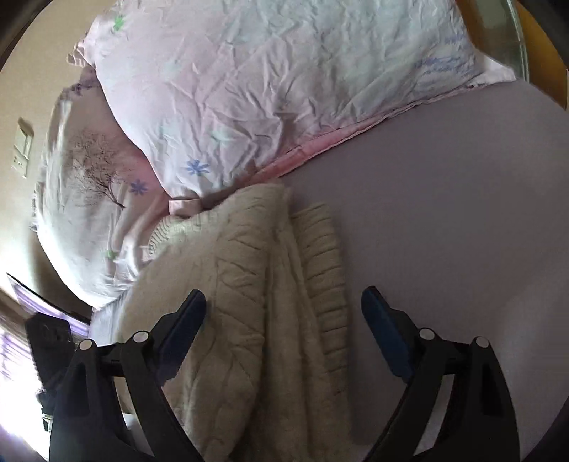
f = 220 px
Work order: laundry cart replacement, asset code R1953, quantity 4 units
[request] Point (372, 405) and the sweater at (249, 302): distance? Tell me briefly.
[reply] Estimated: 9.5 cm.
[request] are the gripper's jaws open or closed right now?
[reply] The jaws are open, with a wide gap between the two black fingertips.
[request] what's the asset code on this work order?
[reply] The asset code is R1953.
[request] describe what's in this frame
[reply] A black two-fingered gripper is over a bed with a beige knit garment lying on a plain grey surface, next to white printed bedding and a similarly printed pillow.
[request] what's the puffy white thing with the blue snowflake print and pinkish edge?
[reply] It looks like bedding, probably a quilt or comforter.
